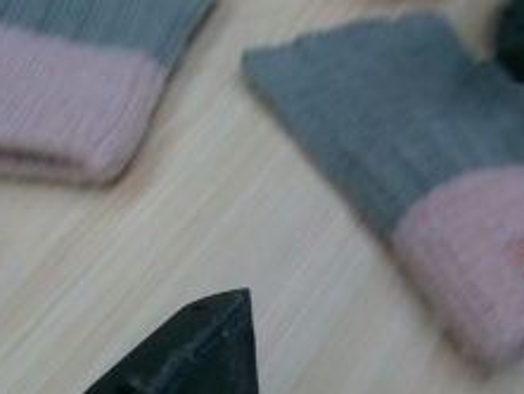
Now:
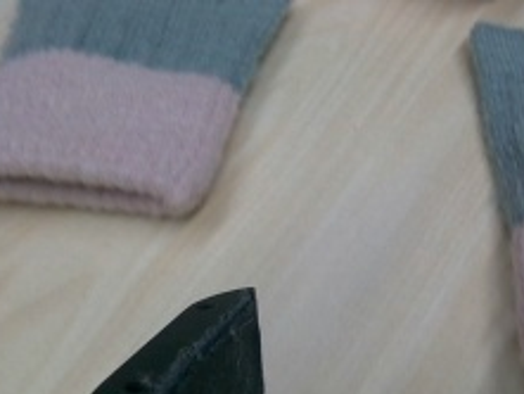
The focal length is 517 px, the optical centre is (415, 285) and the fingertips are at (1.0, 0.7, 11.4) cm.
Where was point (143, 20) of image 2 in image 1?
out of view
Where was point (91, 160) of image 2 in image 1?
[7, 123]
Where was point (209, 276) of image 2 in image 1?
[132, 240]
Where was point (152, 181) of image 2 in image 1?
[72, 145]
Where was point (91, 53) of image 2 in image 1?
[10, 25]
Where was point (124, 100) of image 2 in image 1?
[44, 70]
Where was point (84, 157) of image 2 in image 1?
out of view
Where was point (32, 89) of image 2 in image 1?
out of view
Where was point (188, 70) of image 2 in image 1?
[113, 44]
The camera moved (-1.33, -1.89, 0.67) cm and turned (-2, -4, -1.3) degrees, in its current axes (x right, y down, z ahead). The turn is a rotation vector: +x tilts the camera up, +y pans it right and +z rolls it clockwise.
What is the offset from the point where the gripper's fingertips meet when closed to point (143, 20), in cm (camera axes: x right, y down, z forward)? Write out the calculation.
Same point in image 1: out of view, so can't triangulate
Depth by eye ≈ 19.3 cm
Right of the camera ≈ -10.3 cm
Down from the camera ≈ -10.0 cm
From the fingertips = (right, down, depth) − fingertips = (-10.3, -10.0, 19.3) − (1.0, 0.7, 11.4) = (-11.3, -10.7, 7.9) cm
Between the fingers? no
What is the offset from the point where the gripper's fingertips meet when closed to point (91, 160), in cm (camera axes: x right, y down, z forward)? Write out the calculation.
Same point in image 1: (7, 123)
Lens distortion: small
Corrected for the turn = (7, 123) rotated by (2, 4, 1.3) degrees = (62, 103)
Disparity in y = 103 − 160 = -57 px
Pixels from centre = 103 − 285 = -182 px
Depth = (focal length × move down − pixels from centre × move ahead) / disparity = (517 × (-1.89) − (-182) × 0.67) / (-57) = (-977.13 − (-121.94)) / (-57) = -855.19 / (-57) = 15.0 cm
Right of the camera = (x − centre x) × depth / focal length = (91 − 415) × 15.0 / 517 = -9.4 cm
Down from the camera = (y − centre y) × depth / focal length = (160 − 285) × 15.0 / 517 = -3.6 cm
From the fingertips = (right, down, depth) − fingertips = (-9.4, -3.6, 15.0) − (1.0, 0.7, 11.4) = (-10.4, -4.3, 3.6) cm
Between the fingers? no
